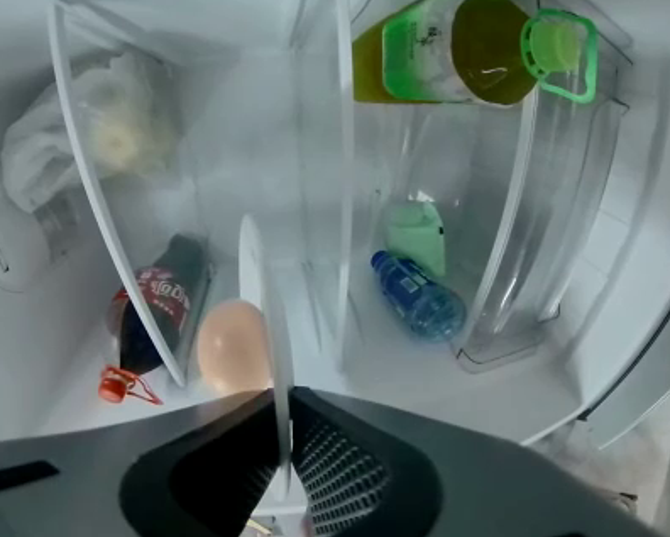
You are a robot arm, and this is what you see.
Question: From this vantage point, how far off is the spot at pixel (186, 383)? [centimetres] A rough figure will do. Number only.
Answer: 28

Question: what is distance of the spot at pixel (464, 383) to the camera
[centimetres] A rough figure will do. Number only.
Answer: 30

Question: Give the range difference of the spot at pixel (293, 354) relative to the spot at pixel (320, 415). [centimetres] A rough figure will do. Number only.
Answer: 25

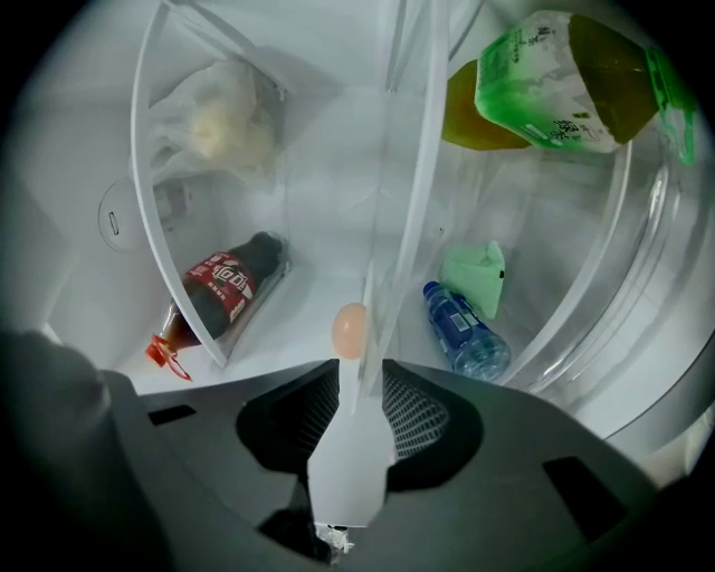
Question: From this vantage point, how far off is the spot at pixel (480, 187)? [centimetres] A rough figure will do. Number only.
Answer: 26

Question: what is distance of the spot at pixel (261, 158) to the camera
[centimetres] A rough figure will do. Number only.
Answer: 24

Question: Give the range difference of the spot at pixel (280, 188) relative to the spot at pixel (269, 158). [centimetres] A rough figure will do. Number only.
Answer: 6

